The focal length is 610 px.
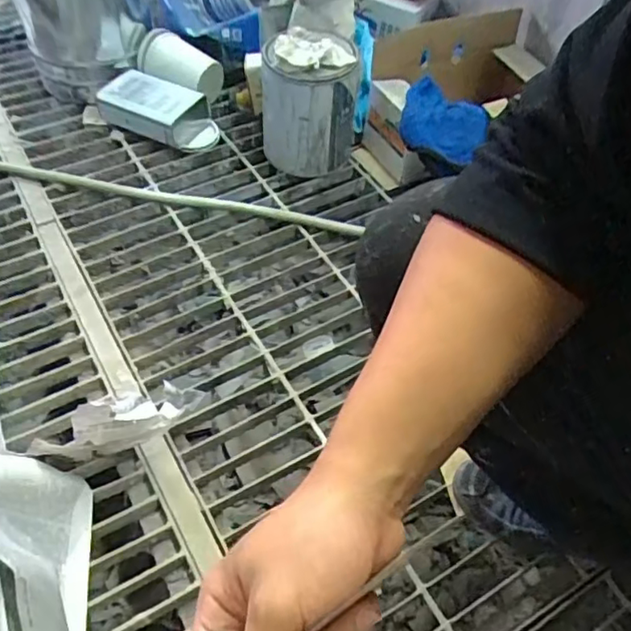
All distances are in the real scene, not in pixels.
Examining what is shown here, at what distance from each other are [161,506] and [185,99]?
69.5 cm

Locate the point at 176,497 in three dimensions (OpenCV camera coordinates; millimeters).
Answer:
(-173, 228, 757)

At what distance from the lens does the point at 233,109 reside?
1.18 meters

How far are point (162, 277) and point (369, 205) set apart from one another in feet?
1.24

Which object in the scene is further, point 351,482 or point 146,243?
point 146,243

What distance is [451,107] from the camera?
0.95 metres

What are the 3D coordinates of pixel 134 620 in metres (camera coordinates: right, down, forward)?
(-0.196, 0.330, 0.658)

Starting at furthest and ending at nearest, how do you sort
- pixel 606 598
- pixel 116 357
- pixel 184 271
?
1. pixel 184 271
2. pixel 116 357
3. pixel 606 598

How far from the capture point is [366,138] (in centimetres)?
111.1

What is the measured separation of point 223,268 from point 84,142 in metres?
0.39

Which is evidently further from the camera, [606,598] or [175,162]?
[175,162]

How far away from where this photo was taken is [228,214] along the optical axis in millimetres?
1024

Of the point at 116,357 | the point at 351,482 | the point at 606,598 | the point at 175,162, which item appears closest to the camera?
the point at 351,482

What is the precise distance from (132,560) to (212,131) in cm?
75.8

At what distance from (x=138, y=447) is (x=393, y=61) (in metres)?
0.74

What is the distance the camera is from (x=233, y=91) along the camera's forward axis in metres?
1.15

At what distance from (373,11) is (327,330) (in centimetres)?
61.6

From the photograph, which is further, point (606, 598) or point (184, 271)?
point (184, 271)

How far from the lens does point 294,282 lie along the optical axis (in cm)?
98.5

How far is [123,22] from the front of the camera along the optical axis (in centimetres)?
103.6

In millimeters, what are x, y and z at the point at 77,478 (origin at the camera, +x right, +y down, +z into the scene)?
(-285, 196, 728)

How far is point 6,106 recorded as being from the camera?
1.12 metres

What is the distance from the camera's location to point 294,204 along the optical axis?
3.476ft
